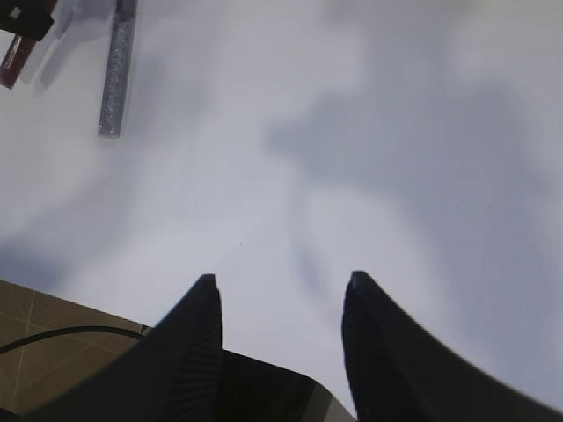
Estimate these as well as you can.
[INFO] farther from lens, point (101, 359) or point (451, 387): Point (101, 359)
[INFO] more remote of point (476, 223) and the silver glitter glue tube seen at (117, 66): The silver glitter glue tube seen at (117, 66)
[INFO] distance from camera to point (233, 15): 342 millimetres
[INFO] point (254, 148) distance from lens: 333 millimetres
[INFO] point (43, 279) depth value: 368 millimetres
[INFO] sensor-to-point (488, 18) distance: 302 millimetres
